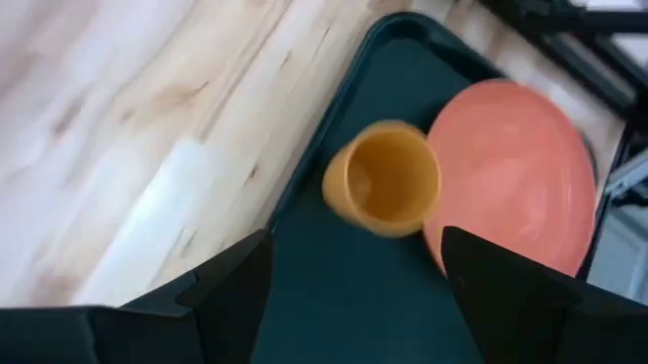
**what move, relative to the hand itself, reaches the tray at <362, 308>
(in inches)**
1.0 to the right, then 6.8 down, then 6.7 forward

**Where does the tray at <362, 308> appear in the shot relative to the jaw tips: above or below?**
Below.

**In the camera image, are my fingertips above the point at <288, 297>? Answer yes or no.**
Yes.

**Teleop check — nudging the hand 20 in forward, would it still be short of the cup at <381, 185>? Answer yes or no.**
No.

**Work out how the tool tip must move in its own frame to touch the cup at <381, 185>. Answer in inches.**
1.6 to the right, then 2.2 down, then 8.1 forward

